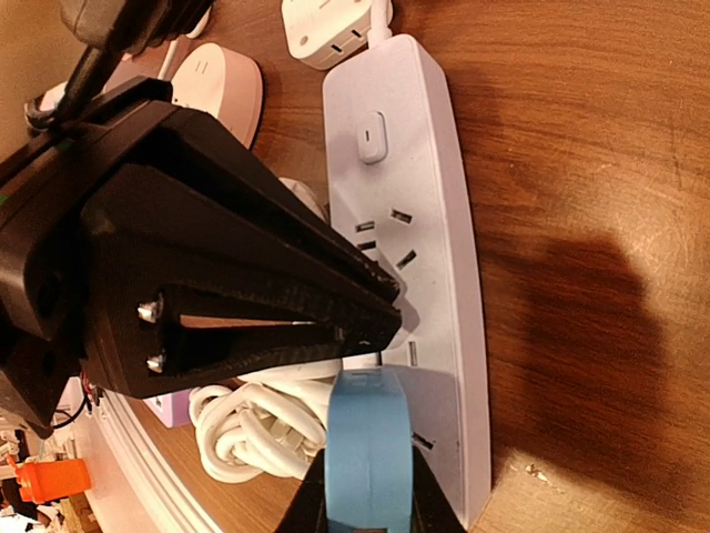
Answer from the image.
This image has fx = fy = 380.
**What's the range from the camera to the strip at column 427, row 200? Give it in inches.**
4.3

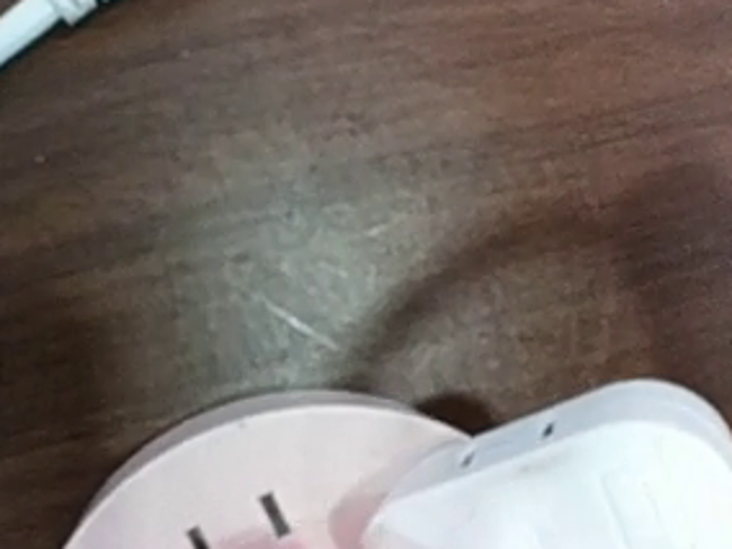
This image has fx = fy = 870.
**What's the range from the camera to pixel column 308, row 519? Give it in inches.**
5.3

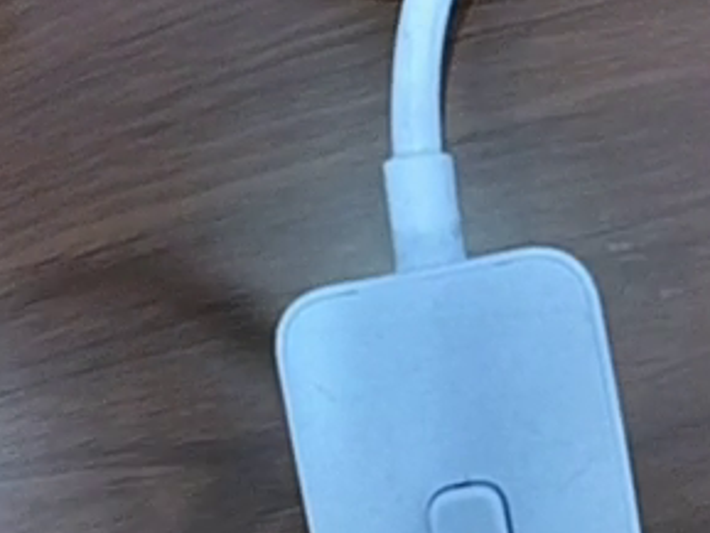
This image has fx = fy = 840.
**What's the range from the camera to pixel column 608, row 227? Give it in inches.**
5.3

